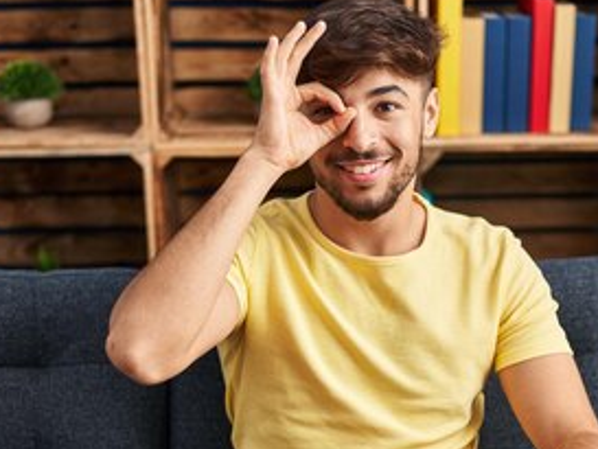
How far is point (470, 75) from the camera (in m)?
2.889
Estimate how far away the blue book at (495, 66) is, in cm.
289.5
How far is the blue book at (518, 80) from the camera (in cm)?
290.4
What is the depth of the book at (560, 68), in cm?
291.2
